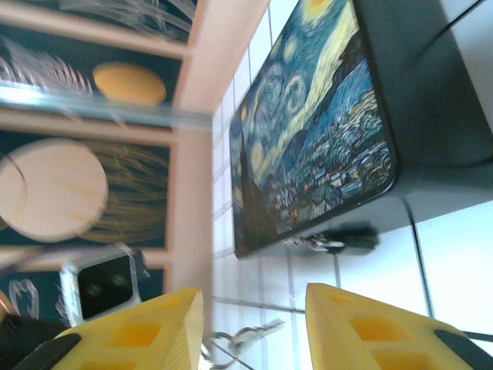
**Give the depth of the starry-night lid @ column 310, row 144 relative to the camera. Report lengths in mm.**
208

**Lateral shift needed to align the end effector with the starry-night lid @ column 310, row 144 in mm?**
right: 42

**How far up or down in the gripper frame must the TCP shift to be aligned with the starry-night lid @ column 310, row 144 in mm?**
up: 6

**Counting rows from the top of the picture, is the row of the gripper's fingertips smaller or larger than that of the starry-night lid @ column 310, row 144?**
larger

